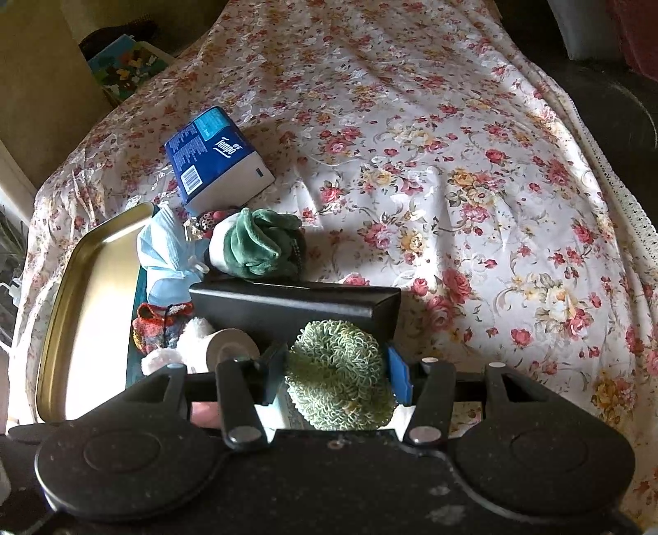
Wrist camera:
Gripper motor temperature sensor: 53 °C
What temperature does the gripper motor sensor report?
53 °C
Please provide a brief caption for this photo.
Gripper and household items on floral fabric
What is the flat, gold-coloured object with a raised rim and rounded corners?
A metallic tray
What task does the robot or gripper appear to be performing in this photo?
The gripper appears to be grasping or moving a pale green, textured ball-like object.
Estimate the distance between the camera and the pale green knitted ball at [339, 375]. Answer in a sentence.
The camera is separated from the pale green knitted ball at [339, 375] by 12.2cm.
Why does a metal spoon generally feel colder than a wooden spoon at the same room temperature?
Metal conducts heat away from the hand more rapidly than wood does.
